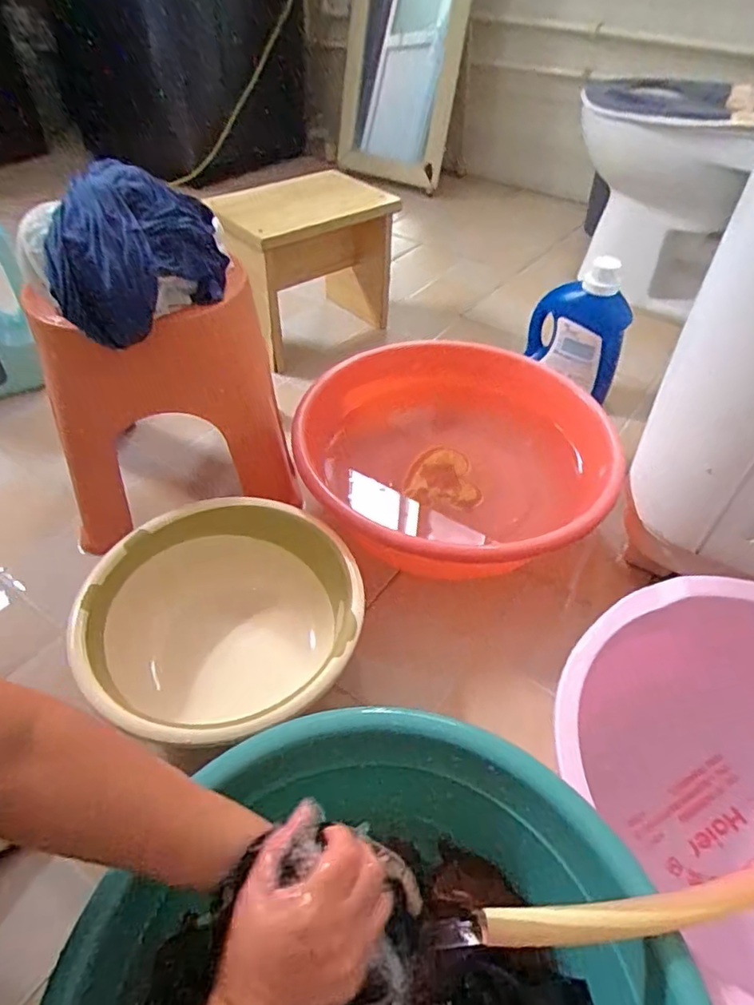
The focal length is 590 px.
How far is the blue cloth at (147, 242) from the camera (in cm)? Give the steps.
Opposite edges: (116, 159), (116, 348)
Real size ≈ 21.5 cm
Apparent size = 348 - 159 = 189 px
Distance from the camera = focal length * real size / apparent size = 590 * 21.5 / 189 = 67.1 cm
